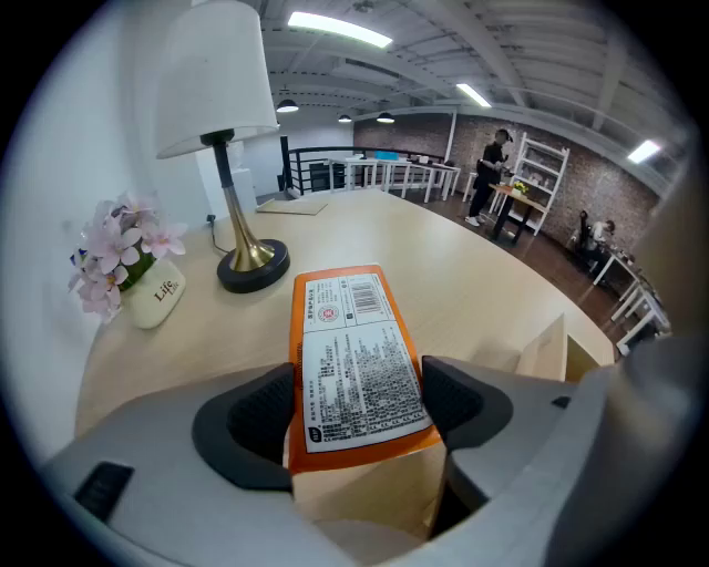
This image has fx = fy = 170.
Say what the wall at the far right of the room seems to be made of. Brick
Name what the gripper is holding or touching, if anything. An orange package with a white printed label
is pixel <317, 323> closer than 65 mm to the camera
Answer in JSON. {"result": false}
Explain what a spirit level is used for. A spirit level is used to check whether a surface is perfectly horizontal or vertical.
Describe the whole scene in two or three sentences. A gripper holds an orange package with a white label above a light wooden table, which also has a lamp with a white shade and a pot of pink flowers on it. Behind it is an open room with white tables, a white shelf, a brick wall and bright ceiling lights. One person in dark clothes stands near the shelf, and another sits at a desk on the right.
